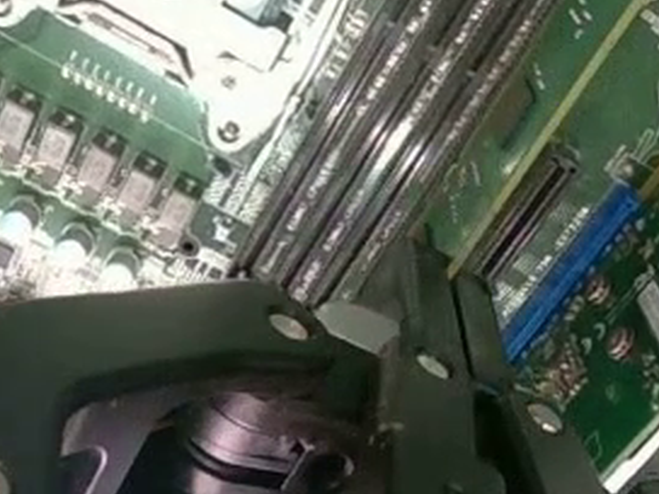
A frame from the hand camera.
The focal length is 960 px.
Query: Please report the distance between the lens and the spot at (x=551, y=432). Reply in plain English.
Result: It's 5.3 in away.
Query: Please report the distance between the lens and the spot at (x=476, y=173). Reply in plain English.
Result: It's 8.8 in away.
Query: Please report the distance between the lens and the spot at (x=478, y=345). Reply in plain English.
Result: It's 5.9 in away.
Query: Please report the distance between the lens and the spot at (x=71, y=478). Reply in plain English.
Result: It's 3.8 in away.
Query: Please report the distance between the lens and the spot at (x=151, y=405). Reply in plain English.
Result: It's 3.9 in away.
